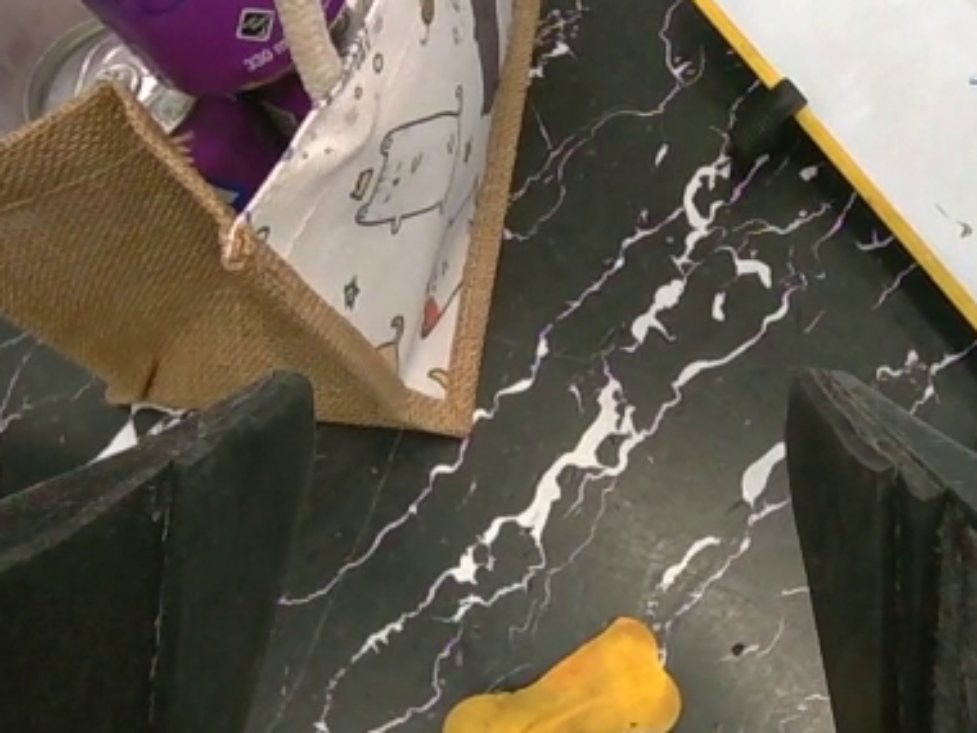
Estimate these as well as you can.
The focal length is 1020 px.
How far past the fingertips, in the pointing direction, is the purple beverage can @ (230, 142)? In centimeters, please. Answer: 14.6 centimeters
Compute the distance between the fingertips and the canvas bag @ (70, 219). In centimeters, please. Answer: 19.8 centimeters
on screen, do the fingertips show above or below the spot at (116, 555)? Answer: Above
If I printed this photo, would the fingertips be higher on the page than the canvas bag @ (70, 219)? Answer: No
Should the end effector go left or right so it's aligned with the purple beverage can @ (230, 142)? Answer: Left
